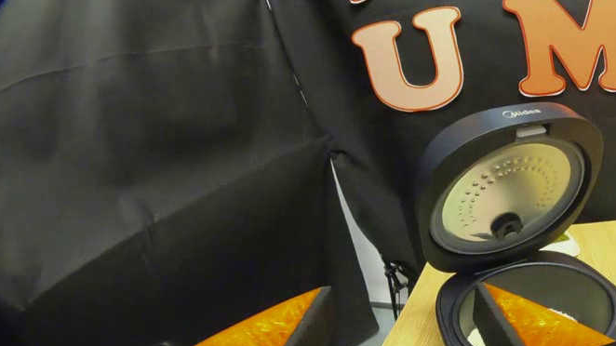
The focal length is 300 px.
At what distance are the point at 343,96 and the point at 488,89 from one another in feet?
1.509

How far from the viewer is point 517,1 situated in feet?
1.508

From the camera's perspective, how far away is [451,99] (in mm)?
681

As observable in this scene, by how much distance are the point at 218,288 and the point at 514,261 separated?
60.1cm

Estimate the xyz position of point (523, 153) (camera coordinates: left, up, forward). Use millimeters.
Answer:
(-205, 21, 230)

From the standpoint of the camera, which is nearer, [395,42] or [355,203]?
[395,42]

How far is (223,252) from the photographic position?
0.648 m

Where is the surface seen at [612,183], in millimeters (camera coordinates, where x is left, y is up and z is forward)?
(-757, -39, 453)

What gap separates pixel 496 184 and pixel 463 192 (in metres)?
0.039

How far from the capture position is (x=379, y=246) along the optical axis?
113.6 centimetres

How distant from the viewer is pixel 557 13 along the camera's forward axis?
405mm

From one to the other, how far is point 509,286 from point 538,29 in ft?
2.119

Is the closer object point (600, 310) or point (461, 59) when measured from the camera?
point (600, 310)

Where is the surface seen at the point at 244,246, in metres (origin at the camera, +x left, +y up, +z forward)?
(0.164, -0.198, 0.701)

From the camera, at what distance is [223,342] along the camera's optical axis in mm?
95

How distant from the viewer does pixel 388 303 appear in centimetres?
128.6

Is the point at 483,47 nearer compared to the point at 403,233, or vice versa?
the point at 483,47

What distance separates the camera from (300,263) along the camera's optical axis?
0.884 m

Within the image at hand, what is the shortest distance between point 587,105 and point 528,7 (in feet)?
1.029

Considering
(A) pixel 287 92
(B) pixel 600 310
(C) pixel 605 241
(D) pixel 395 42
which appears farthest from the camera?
(A) pixel 287 92

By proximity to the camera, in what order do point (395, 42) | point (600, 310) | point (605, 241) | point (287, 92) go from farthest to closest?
1. point (287, 92)
2. point (395, 42)
3. point (605, 241)
4. point (600, 310)

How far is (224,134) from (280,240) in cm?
35.4

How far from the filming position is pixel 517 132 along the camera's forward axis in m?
0.208
